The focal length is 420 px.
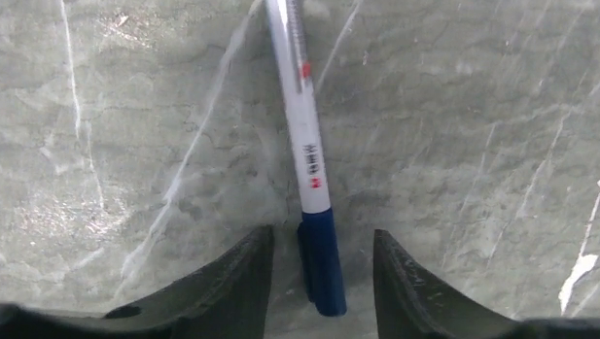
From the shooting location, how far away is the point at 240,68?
0.140m

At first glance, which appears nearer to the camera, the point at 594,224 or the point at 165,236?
the point at 165,236

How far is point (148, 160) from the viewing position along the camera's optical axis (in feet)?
0.461

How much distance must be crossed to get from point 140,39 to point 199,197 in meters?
0.053

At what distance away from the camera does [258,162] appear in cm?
14.8

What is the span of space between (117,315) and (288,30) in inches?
3.71

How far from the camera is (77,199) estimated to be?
0.457ft

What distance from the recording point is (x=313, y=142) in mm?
142

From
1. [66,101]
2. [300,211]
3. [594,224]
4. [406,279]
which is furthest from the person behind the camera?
[594,224]

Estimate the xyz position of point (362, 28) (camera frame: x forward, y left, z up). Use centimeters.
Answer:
(14.4, -2.2, 4.8)

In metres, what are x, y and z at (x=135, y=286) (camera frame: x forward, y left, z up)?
(0.149, 0.057, -0.041)

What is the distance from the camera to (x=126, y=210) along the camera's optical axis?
143 mm

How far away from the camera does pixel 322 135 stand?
0.150 meters

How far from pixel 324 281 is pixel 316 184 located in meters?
0.038

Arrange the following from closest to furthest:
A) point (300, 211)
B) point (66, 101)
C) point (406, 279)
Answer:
point (406, 279)
point (66, 101)
point (300, 211)

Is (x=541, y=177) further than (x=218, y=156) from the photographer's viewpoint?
Yes

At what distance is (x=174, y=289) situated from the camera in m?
0.091

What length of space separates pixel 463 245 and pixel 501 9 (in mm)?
95

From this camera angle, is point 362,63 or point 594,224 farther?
point 594,224

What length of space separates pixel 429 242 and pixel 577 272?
86 millimetres

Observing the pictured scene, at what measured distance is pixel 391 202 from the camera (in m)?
0.161

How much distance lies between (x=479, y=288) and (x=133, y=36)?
0.548ft

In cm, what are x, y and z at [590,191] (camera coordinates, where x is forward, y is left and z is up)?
(18.0, -13.4, -1.0)
